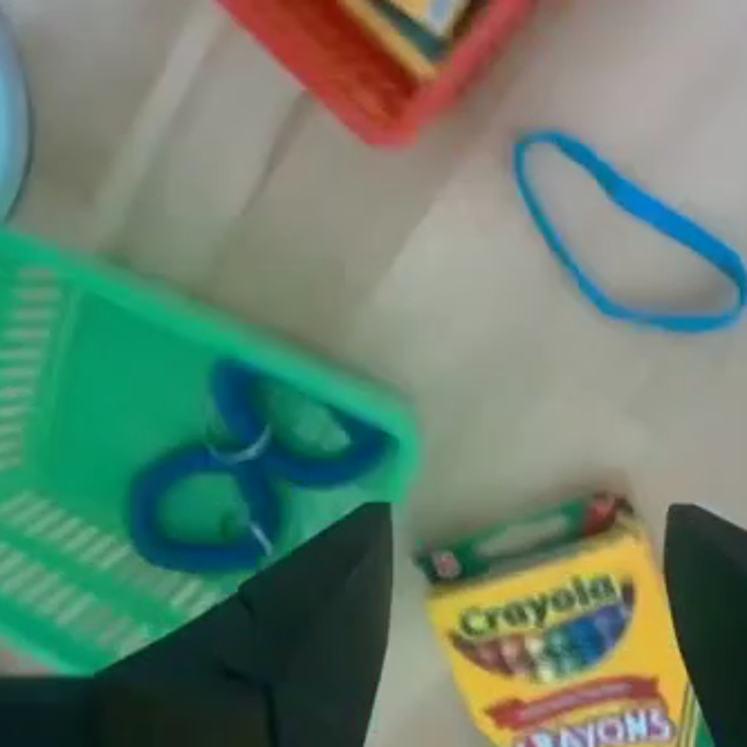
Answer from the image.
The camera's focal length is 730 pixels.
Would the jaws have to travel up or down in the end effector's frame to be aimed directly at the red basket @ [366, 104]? Up
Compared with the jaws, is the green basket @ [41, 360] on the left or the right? Left
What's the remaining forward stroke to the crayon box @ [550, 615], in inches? 3.5 in
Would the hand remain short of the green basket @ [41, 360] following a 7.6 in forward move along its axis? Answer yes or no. No
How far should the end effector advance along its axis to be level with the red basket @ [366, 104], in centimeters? 7.8 cm
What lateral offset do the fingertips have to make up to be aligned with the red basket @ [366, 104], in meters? Left 0.031 m
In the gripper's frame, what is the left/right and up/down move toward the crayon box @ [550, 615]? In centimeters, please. Right 1.7 cm / down 7.8 cm
